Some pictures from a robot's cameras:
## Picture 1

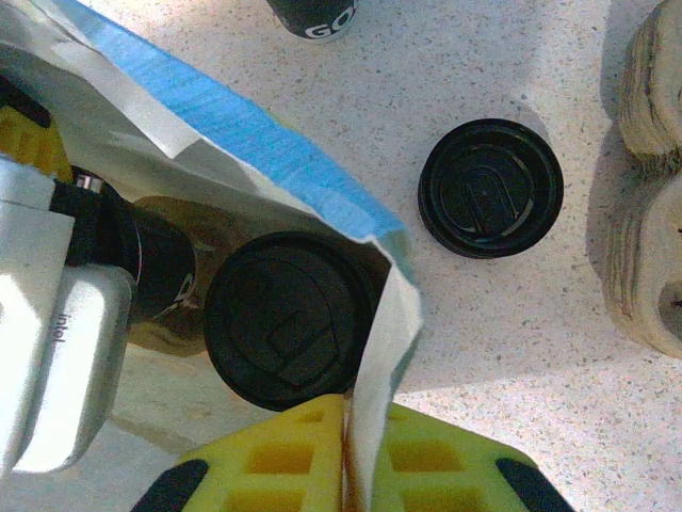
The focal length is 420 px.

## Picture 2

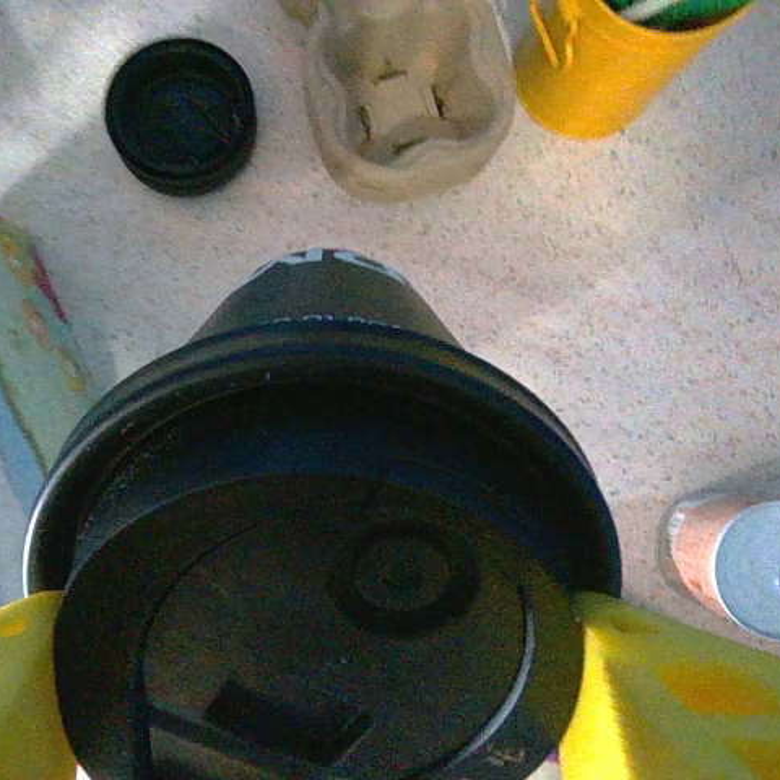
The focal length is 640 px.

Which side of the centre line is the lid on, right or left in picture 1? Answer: right
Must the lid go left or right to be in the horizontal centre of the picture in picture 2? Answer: right
